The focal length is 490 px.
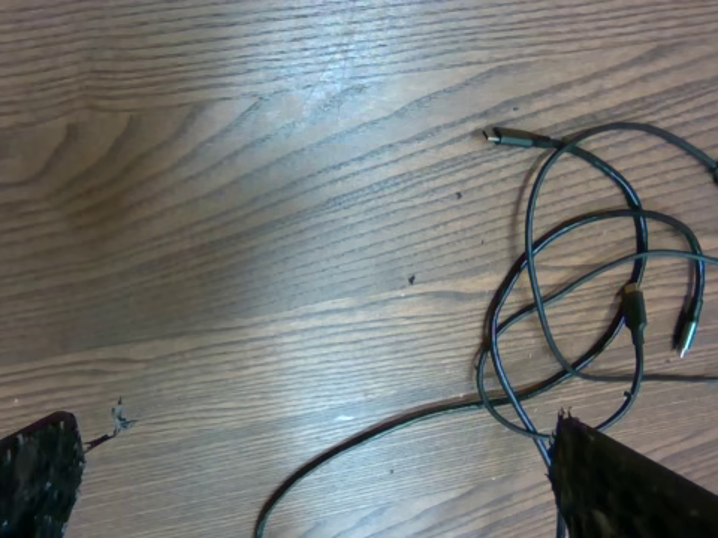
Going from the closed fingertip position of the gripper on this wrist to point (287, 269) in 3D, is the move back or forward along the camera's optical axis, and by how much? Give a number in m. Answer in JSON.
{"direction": "forward", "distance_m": 0.183}

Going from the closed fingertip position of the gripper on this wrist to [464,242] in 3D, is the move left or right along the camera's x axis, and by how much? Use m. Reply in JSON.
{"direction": "right", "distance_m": 0.071}

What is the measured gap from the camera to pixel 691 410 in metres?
0.39

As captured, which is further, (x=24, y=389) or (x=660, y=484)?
(x=24, y=389)

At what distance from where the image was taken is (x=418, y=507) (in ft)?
1.17

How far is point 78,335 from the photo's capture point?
0.26 meters

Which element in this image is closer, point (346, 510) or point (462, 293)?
point (462, 293)

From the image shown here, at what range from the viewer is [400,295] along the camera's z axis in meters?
0.30

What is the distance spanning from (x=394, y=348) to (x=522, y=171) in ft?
0.43

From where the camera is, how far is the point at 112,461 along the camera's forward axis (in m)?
0.29

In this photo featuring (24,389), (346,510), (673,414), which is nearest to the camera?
(24,389)

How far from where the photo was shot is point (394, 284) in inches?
11.64

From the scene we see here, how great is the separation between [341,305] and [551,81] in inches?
6.85

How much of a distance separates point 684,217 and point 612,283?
61mm

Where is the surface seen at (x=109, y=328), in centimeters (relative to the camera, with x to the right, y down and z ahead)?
(-14.1, 3.3, 26.4)

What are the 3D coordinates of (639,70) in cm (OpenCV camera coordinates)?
(16.1, -11.4, 29.0)

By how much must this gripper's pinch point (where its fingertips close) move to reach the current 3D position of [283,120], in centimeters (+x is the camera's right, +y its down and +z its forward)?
(-3.2, -11.2, 15.8)

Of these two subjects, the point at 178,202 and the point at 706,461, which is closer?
the point at 178,202

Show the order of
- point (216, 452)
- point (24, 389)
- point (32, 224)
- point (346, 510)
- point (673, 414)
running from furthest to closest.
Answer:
1. point (673, 414)
2. point (346, 510)
3. point (216, 452)
4. point (24, 389)
5. point (32, 224)

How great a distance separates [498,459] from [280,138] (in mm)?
271

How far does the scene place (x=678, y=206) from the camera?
1.067 feet

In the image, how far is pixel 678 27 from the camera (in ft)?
0.94

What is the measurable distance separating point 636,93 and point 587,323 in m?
0.15

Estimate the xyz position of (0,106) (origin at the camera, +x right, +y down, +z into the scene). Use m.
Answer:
(-0.173, -0.078, 0.220)

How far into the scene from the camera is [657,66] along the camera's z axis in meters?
0.29

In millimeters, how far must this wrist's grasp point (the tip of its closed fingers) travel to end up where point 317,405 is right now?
222
